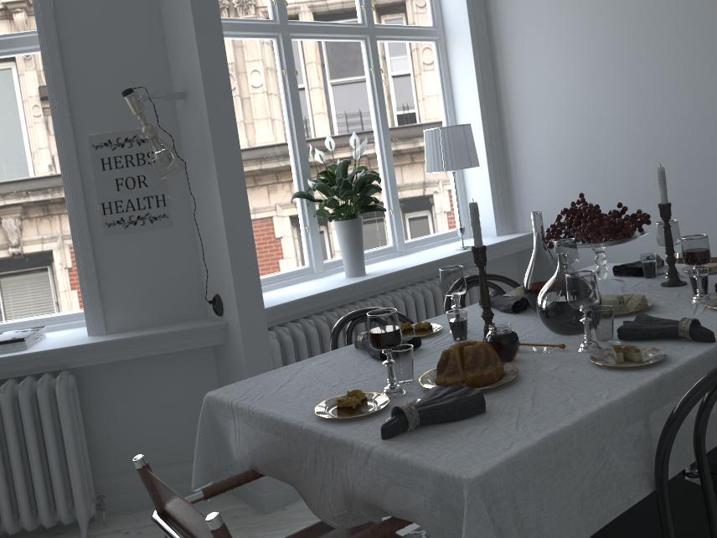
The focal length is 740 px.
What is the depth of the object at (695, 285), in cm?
248.6
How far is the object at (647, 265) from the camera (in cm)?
288.0
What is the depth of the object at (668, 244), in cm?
284.5
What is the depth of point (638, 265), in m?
3.01
